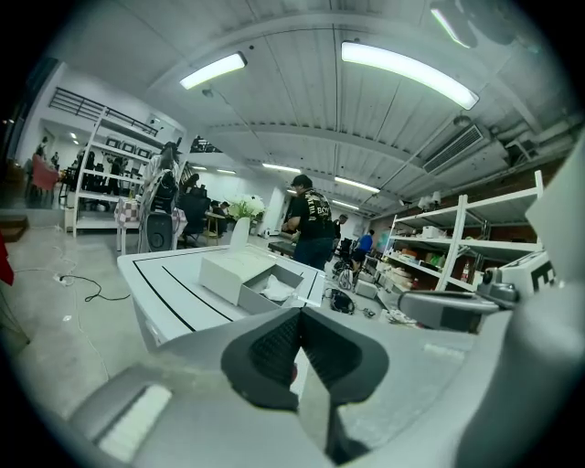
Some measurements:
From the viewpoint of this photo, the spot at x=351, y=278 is 8.8 ft away.
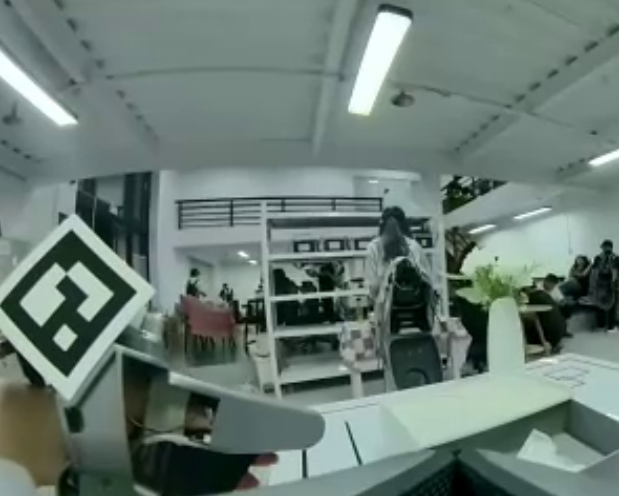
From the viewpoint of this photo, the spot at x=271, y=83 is 9.1 ft away.
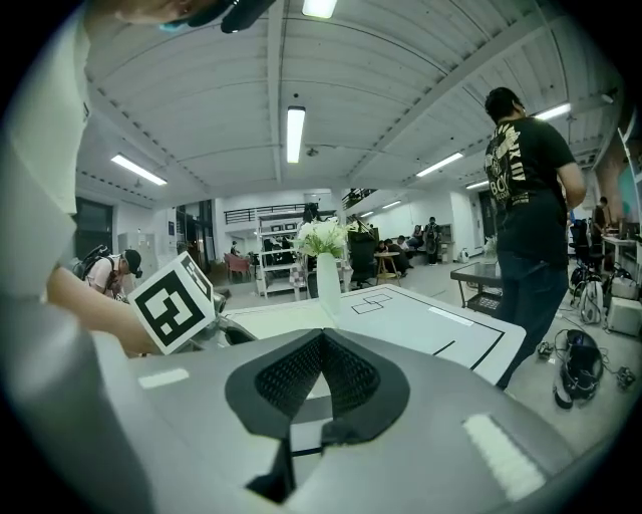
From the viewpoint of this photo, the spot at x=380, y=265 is 9.1 ft away.
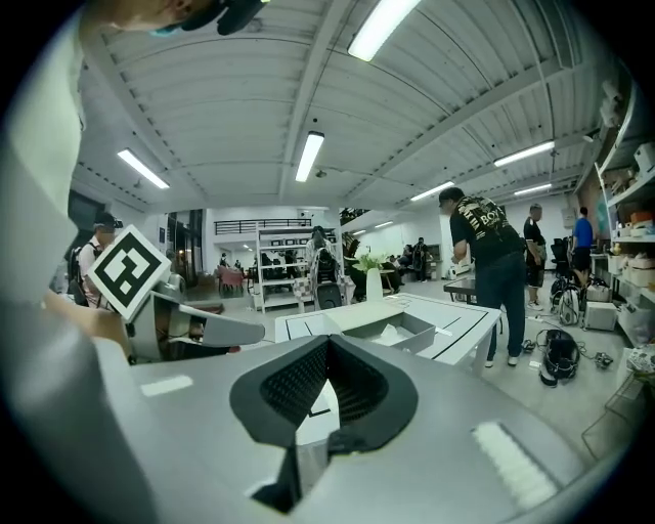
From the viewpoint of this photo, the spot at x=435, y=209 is 12.4 ft away.
